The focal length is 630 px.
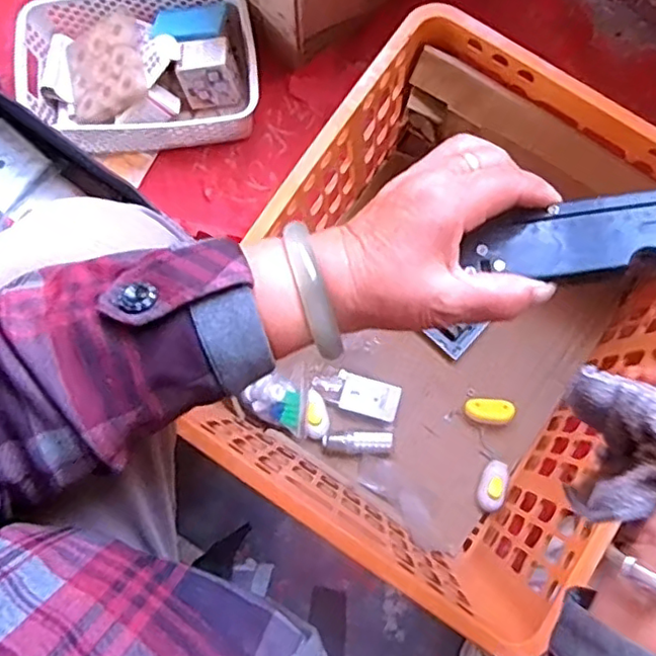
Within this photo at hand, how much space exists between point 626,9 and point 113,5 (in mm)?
724

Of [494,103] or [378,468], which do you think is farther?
[378,468]

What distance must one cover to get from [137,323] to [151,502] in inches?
8.03

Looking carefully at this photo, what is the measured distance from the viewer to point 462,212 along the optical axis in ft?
0.95

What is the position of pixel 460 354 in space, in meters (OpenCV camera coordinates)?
(0.173, 0.033, 0.803)

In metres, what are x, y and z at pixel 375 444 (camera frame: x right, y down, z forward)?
(0.061, 0.142, 0.779)

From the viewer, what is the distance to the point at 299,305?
309 mm

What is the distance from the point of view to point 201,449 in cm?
54.1

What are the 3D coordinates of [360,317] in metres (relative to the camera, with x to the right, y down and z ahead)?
(0.017, -0.006, 0.308)

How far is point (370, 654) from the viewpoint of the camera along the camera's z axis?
2.571 ft

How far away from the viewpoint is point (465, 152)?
0.31 metres

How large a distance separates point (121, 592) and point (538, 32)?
2.939 ft

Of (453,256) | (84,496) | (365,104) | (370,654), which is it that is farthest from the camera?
(370,654)

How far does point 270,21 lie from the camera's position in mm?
792

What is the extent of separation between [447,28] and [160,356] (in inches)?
18.19

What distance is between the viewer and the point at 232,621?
329mm

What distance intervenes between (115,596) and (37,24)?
81.6cm

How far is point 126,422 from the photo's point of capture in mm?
312

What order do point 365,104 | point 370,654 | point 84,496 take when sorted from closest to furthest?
point 84,496
point 365,104
point 370,654

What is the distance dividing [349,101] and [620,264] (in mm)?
354

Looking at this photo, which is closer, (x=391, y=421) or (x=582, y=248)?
(x=582, y=248)

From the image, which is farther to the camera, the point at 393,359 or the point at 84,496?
the point at 393,359

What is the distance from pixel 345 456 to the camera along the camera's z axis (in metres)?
0.78
